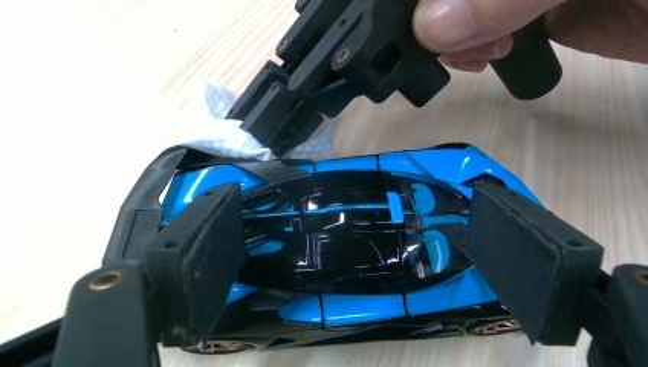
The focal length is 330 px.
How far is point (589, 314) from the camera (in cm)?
5.9
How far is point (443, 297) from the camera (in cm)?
9.7
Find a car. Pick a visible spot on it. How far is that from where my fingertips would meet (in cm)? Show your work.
Where the fingertips would meet: pixel (352, 205), depth ≈ 11.4 cm
Car: pixel (358, 272), depth ≈ 9.9 cm
Forward = object depth - fingertip depth = 9.9 - 11.4 = -1.5 cm
Right of the fingertips ≈ 0.1 cm
Down from the fingertips ≈ 1.9 cm
Distance = sqrt(forward^2 + right^2 + down^2) = sqrt((-1.5)^2 + 0.1^2 + 1.9^2) = 2.4 cm
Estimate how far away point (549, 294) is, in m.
0.062
